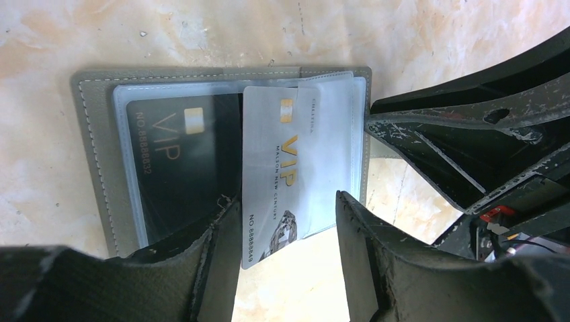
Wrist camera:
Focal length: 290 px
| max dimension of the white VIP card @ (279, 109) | 0.088 metres. |
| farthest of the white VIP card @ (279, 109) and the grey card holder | The white VIP card. |
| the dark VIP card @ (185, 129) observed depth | 0.127 metres. |
